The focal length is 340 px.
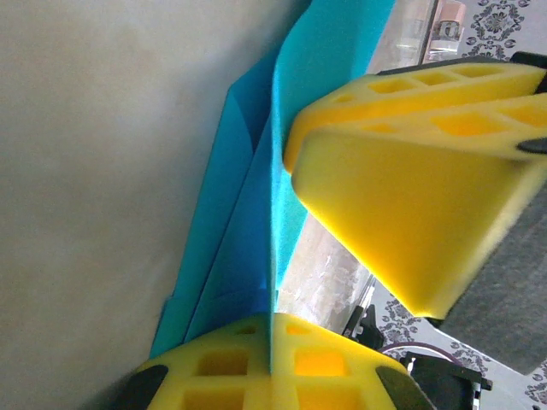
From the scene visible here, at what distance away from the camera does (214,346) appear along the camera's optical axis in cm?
7.2

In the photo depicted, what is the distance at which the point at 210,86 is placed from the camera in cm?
6.0

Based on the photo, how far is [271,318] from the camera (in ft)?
0.245

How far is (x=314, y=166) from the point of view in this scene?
0.067m

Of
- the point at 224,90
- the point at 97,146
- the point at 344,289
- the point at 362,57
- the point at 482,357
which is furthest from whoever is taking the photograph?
the point at 482,357

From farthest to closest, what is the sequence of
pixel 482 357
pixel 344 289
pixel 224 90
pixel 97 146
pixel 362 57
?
pixel 482 357
pixel 344 289
pixel 362 57
pixel 224 90
pixel 97 146

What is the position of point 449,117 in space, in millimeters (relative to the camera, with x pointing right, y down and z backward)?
(35, -18, -65)

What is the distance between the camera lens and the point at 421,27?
0.930 feet

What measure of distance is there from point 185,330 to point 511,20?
0.691m

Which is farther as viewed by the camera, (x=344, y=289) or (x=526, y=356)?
(x=344, y=289)

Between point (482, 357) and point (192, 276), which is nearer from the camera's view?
point (192, 276)

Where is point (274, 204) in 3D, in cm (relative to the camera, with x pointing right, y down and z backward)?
(0.2, -0.1, -8.2)

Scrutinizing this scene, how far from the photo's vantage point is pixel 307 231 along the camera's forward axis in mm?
140

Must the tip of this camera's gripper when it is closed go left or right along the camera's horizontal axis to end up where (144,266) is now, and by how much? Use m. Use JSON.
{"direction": "left", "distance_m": 0.022}

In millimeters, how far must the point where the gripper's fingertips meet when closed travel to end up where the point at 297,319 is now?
12

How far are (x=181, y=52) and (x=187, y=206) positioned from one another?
2.7 cm

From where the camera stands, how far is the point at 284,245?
102mm

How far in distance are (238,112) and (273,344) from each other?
0.049 m

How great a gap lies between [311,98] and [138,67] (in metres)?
0.049

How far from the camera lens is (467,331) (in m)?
0.063

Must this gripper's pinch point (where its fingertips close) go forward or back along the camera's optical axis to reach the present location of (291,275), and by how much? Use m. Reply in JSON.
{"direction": "forward", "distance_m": 0.044}

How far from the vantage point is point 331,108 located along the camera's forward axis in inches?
3.03

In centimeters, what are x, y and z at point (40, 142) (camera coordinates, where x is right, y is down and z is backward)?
(-2.5, -0.7, -3.7)

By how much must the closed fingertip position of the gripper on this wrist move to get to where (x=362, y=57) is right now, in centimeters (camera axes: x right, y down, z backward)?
(2.8, -8.1, -0.9)

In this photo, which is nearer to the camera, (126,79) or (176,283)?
(126,79)
